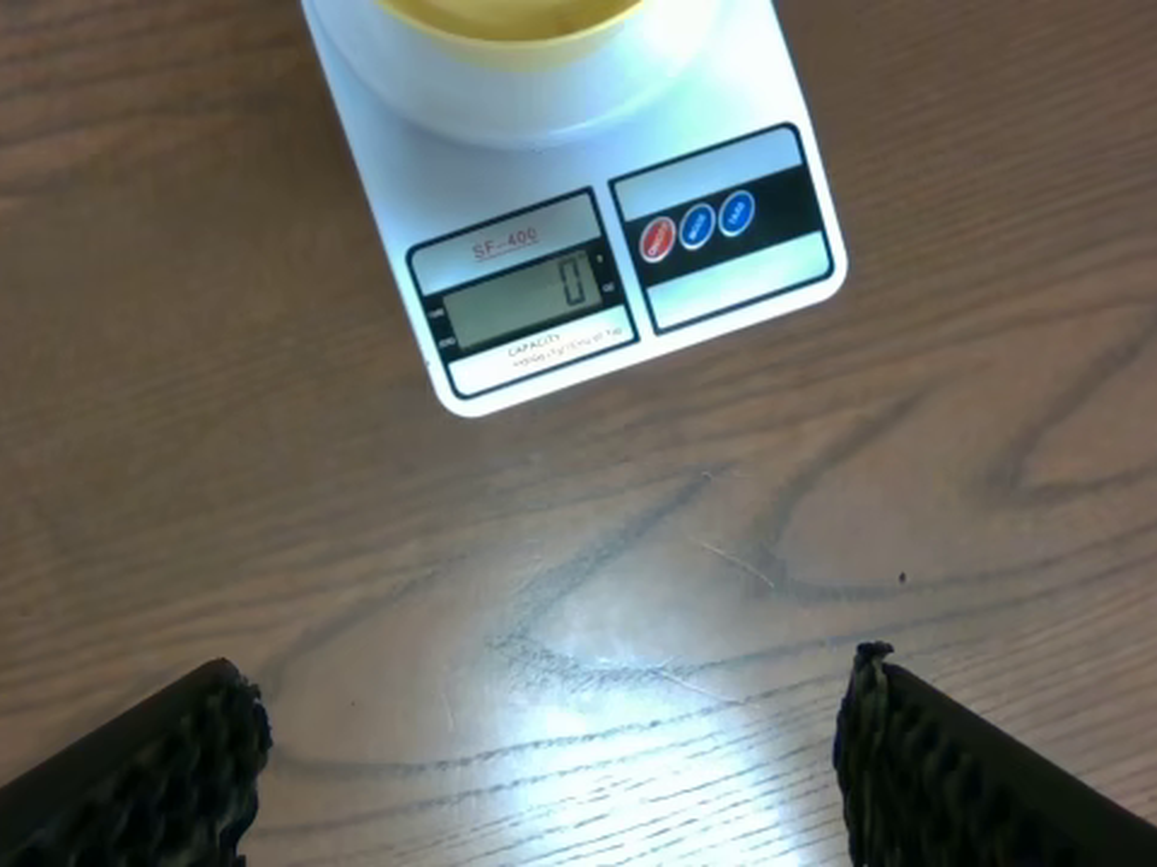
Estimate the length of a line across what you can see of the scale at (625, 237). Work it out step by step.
Physical size ≈ 15.0 cm
Edge pixels: (374, 214), (793, 75)
Size in the image = √((793 - 374)² + (214 - 75)²) = 441 px
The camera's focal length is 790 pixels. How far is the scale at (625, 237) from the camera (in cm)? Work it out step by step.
Depth = focal length · physical size / size in the image = 790 · 15.0 / 441 = 26.9 cm
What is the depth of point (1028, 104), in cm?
28.7
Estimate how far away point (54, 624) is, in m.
0.29
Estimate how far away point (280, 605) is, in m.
0.29
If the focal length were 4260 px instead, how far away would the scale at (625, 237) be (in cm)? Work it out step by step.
Depth = focal length · physical size / size in the image = 4260 · 15.0 / 441 = 144.9 cm
